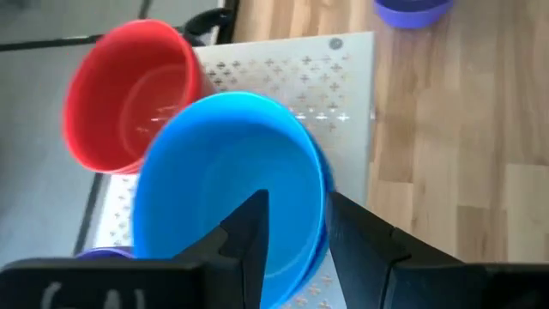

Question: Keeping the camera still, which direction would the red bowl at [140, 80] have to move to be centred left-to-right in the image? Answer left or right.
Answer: right

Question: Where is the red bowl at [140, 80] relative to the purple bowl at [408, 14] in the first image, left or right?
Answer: left

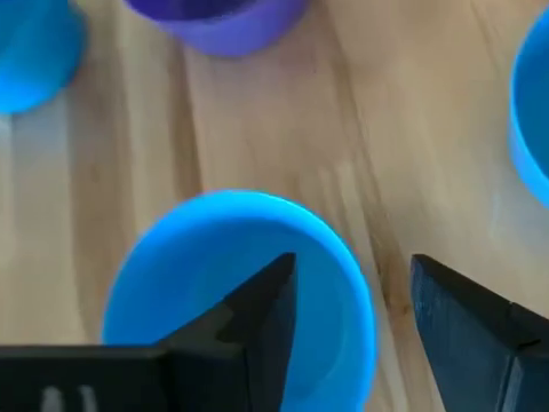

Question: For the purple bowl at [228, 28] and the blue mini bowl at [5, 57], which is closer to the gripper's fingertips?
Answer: the purple bowl

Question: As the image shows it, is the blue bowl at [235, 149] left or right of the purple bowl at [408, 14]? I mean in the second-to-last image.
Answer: left

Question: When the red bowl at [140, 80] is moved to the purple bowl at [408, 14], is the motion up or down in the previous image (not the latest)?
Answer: up

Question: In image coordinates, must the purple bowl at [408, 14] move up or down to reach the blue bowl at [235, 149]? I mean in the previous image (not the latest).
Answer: down

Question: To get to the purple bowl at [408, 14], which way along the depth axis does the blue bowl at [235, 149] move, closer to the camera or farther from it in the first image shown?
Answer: farther

